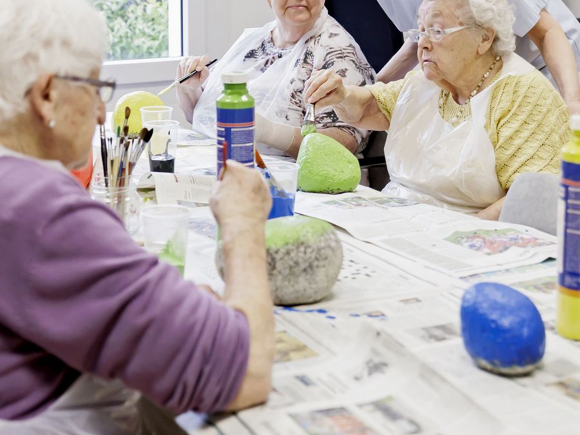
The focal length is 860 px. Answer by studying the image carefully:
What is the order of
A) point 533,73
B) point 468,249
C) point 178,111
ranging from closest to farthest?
point 468,249
point 533,73
point 178,111

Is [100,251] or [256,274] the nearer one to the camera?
[100,251]

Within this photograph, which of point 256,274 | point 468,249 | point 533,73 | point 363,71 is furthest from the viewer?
point 363,71

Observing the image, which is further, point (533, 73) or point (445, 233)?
point (533, 73)

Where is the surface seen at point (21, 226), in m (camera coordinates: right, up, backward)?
(-0.28, -0.01, -0.87)

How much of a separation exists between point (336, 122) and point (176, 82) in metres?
0.48

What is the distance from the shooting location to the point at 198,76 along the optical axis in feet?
9.07

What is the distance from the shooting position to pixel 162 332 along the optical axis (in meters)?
0.89

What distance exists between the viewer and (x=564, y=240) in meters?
1.09

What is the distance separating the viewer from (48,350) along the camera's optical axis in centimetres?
92

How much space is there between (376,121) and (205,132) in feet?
1.88

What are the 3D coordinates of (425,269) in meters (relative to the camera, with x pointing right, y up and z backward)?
(0.22, -0.08, -1.42)

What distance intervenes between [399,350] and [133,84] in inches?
118

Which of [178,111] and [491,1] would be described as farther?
[178,111]

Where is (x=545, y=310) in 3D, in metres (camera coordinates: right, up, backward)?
(0.35, -0.13, -1.22)

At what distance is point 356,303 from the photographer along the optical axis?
4.16ft

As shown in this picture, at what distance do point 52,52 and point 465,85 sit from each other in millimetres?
1390

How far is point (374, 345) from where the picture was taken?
3.62ft

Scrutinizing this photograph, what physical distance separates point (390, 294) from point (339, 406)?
1.17ft

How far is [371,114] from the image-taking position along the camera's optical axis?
2.38m

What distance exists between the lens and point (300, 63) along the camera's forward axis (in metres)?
2.62

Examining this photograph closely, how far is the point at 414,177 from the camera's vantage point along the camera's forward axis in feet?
7.20

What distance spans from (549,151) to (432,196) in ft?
1.02
